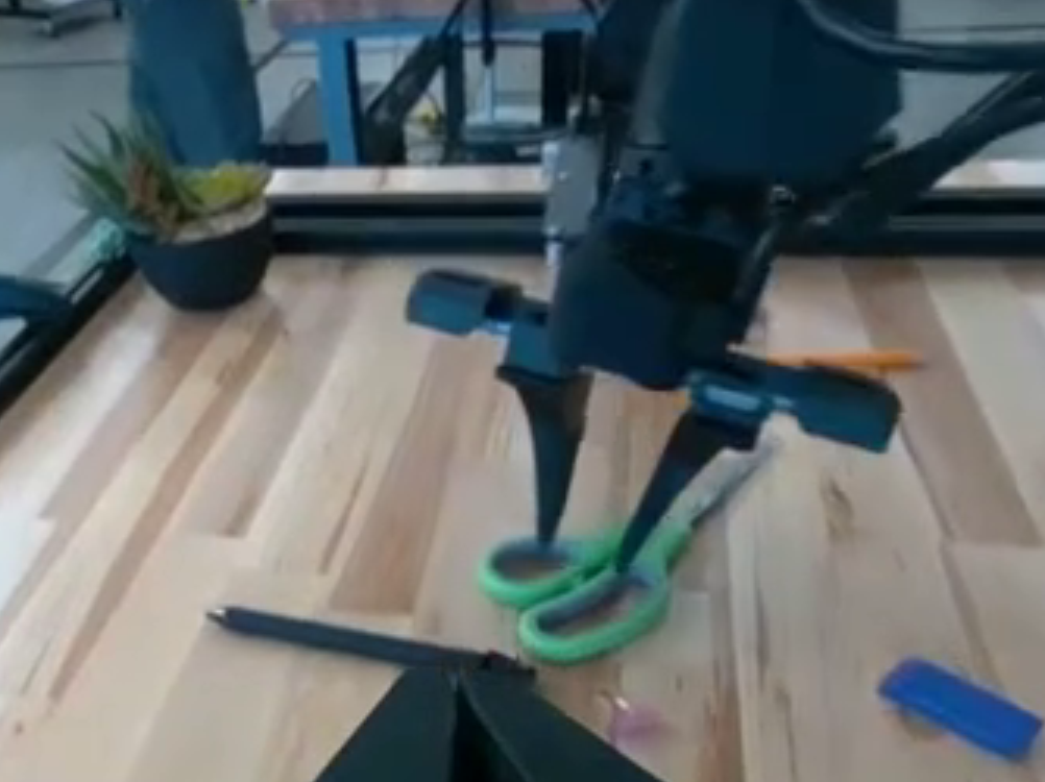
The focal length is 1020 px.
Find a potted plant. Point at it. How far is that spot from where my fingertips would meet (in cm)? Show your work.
Where the fingertips would meet: pixel (466, 714), depth ≈ 11.0 cm
Potted plant: pixel (189, 214), depth ≈ 66.0 cm
Ahead = object depth − fingertip depth = 66.0 − 11.0 = 55.0 cm
Right of the fingertips ≈ -12.9 cm
Down from the fingertips ≈ -22.9 cm
Distance = √(ahead² + right² + down²) = √(55.0² + (-12.9)² + (-22.9)²) = 61.0 cm
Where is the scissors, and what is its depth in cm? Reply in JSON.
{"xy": [592, 608], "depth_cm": 43.1}
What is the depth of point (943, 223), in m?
0.659
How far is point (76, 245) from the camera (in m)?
3.109
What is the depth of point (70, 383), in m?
0.634
